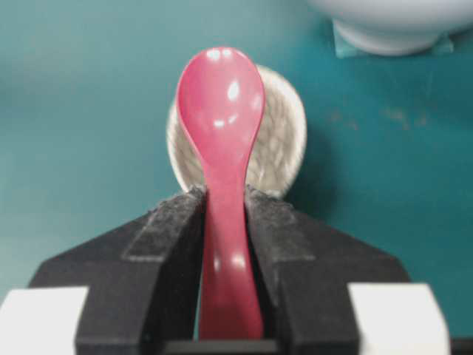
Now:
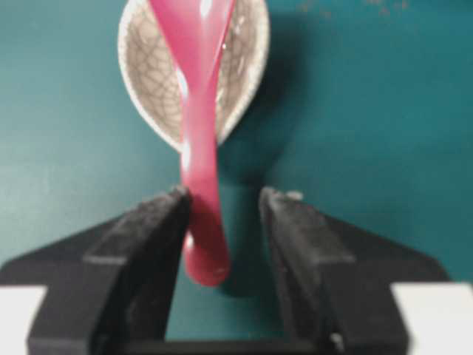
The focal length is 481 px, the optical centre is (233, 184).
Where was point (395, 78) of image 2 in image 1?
[418, 183]
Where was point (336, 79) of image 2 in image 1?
[364, 180]
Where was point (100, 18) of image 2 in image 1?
[148, 114]
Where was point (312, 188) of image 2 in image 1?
hidden
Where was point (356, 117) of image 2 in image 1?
[383, 215]
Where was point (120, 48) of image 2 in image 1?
[170, 134]
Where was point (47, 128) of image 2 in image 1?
[87, 204]
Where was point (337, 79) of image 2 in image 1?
[364, 180]
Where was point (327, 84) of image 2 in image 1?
[355, 184]
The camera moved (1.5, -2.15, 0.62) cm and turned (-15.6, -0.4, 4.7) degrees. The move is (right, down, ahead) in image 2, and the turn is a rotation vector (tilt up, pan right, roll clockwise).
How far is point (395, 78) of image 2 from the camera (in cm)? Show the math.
Match in image 1: (418, 183)
Lens distortion: small
Without the rotation = (418, 183) rotated by (15.6, 0.4, -4.7) degrees = (424, 32)
Shift in y = 32 − 78 = -46 px
Pixels from centre = 32 − 184 = -152 px
Depth = (focal length × move down − pixels from centre × move ahead) / shift = (481 × (-2.15) − (-152) × 0.62) / (-46) = (-1034.15 − (-94.24)) / (-46) = -939.91 / (-46) = 20.4 cm
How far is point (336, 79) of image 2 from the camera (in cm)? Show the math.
Match in image 1: (364, 180)
Lens distortion: small
Without the rotation = (364, 180) rotated by (15.6, 0.4, -4.7) degrees = (367, 34)
Shift in y = 34 − 79 = -45 px
Pixels from centre = 34 − 184 = -150 px
Depth = (focal length × move down − pixels from centre × move ahead) / shift = (481 × (-2.15) − (-150) × 0.62) / (-45) = (-1034.15 − (-93)) / (-45) = -941.15 / (-45) = 20.9 cm
